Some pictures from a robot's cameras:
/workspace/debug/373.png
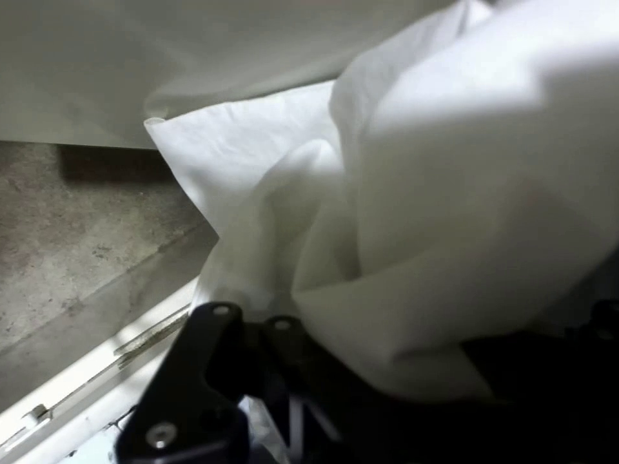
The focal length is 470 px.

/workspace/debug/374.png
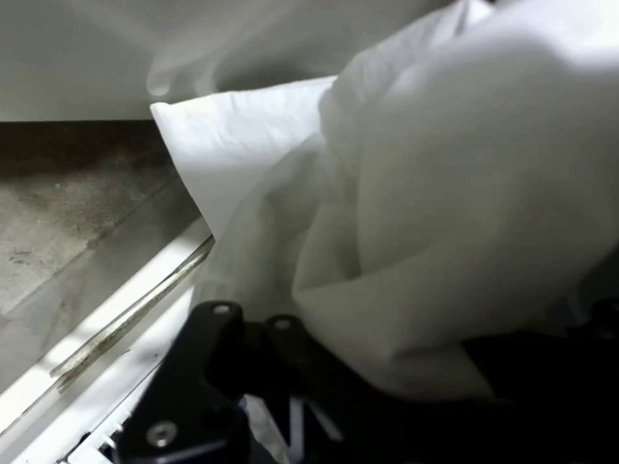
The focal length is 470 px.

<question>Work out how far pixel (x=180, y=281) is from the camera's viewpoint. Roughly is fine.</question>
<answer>Estimated at 37 centimetres.</answer>
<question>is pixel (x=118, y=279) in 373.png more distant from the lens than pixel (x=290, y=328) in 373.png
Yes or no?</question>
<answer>yes</answer>
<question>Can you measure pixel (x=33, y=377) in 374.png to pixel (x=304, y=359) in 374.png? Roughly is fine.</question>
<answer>About 31 centimetres.</answer>
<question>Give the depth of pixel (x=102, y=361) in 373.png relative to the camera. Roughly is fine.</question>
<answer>I'd estimate 39 centimetres.</answer>
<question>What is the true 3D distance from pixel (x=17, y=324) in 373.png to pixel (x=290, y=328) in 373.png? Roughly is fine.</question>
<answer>About 77 centimetres, straight-line.</answer>
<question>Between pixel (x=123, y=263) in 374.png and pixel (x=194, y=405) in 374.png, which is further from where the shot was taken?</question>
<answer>Pixel (x=123, y=263) in 374.png.</answer>
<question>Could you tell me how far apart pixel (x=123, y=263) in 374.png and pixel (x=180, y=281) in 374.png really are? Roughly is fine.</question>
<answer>Roughly 45 centimetres in a straight line.</answer>
